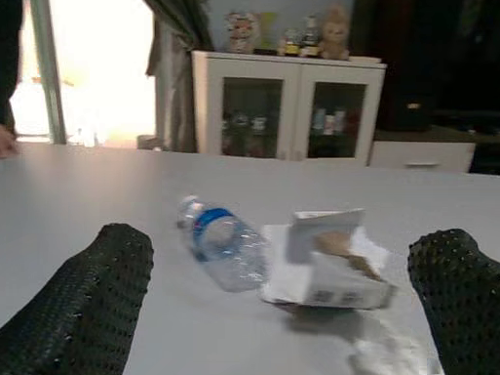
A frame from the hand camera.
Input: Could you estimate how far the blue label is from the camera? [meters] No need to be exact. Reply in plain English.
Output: The range from the camera to the blue label is 0.40 metres.
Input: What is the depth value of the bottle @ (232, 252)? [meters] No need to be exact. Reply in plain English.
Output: The camera sees the bottle @ (232, 252) at a depth of 0.42 metres.
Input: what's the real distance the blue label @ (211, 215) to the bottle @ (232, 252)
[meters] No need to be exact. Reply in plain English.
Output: The estimated distance from the bottle @ (232, 252) to the blue label @ (211, 215) is 0.05 metres.
